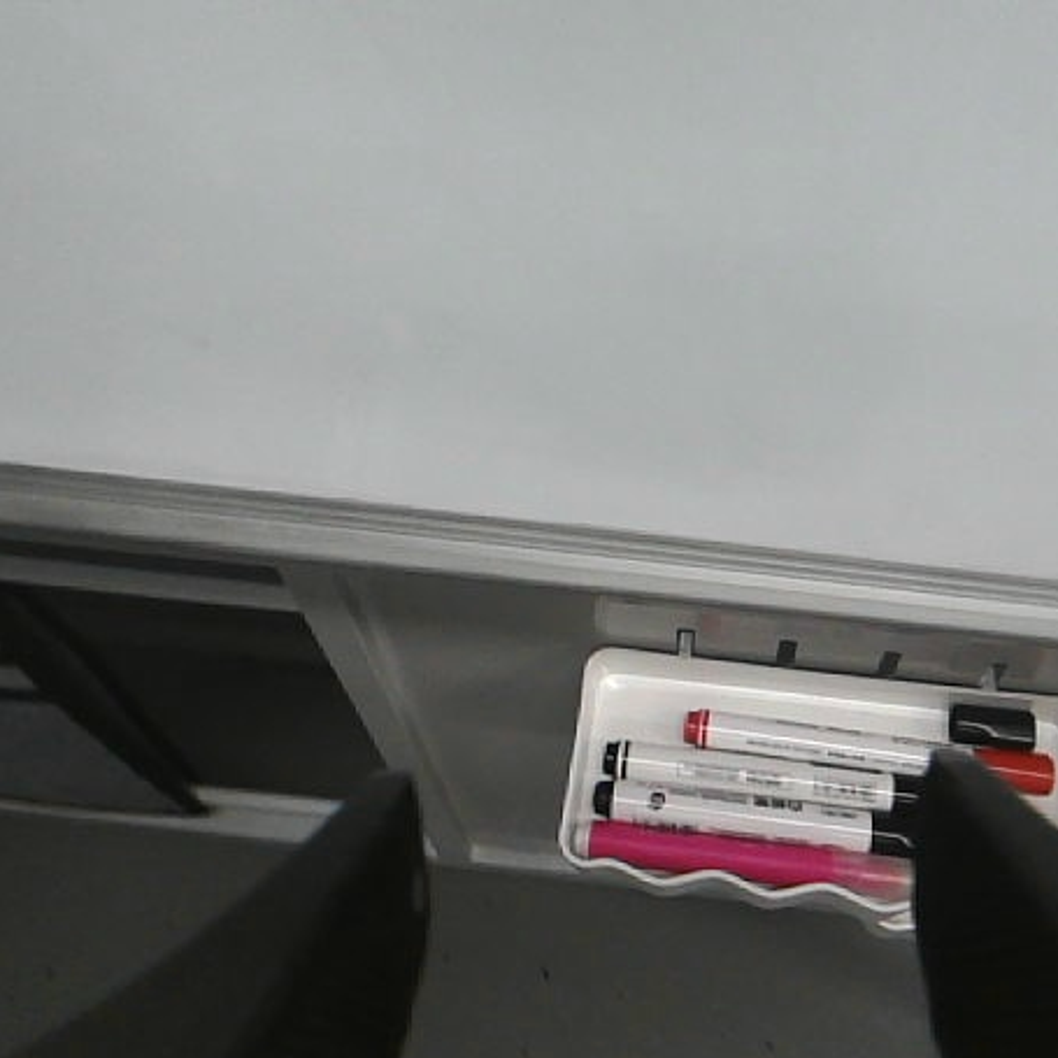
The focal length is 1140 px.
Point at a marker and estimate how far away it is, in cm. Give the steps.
Pixel: (719, 731)
Edges: (684, 727), (1055, 776)
Span in the image = sqrt((1055 - 684)**2 + (776 - 727)**2) = 374 px
Real span ~ 14.3 cm
Distance = focal length * real span / span in the image = 1140 * 14.3 / 374 = 43.6 cm
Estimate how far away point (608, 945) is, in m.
1.062
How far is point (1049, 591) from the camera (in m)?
0.314
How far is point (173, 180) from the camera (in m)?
0.289
